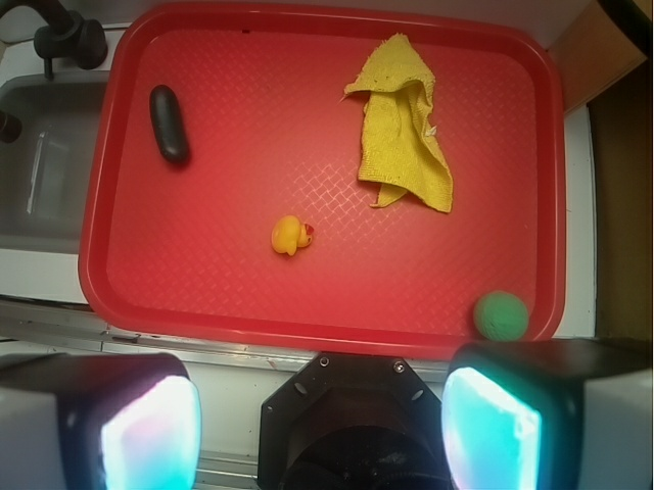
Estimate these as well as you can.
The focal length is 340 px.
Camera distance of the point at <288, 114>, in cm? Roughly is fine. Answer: 31 centimeters.
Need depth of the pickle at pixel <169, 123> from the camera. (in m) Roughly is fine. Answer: 0.30 meters.
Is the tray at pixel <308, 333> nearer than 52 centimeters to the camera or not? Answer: Yes.
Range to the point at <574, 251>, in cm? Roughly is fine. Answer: 30 centimeters.
